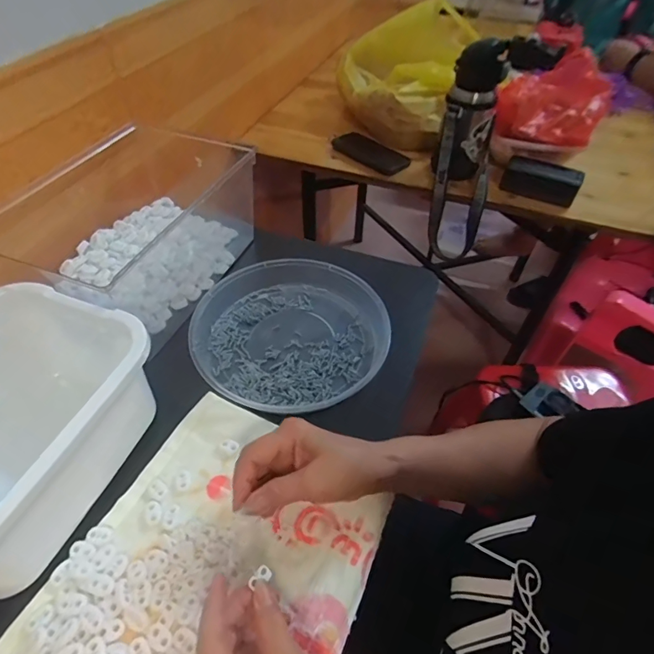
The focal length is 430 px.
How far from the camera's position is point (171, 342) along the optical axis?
1.812ft

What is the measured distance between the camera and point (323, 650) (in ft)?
1.10

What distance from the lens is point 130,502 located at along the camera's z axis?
40.6 centimetres

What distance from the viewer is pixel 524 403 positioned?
77.6 centimetres

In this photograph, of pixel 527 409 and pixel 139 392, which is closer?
pixel 139 392

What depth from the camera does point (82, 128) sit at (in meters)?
0.57

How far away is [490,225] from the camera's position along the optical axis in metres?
1.84

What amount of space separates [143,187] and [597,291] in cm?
135.5

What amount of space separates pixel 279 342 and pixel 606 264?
1269 mm

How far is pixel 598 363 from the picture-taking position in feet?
3.89

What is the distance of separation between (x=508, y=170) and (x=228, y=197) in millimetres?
527

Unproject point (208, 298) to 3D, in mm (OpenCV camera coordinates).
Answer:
(-152, -36, 546)

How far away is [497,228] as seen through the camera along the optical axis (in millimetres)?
1852

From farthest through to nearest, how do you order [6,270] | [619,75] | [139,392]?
[619,75]
[6,270]
[139,392]

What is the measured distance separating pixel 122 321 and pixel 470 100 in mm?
690

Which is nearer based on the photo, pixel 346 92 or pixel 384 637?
pixel 384 637

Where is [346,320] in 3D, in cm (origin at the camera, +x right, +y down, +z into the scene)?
(2.6, -0.9, 56.9)

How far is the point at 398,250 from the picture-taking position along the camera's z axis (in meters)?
1.97

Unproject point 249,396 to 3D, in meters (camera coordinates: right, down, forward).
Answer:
(-0.087, 0.079, 0.484)

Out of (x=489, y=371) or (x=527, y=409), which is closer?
(x=527, y=409)

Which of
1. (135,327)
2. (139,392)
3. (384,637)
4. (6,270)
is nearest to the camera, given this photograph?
(135,327)

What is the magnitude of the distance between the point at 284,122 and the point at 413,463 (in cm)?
97.5

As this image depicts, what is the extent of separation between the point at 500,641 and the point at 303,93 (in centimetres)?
117.7
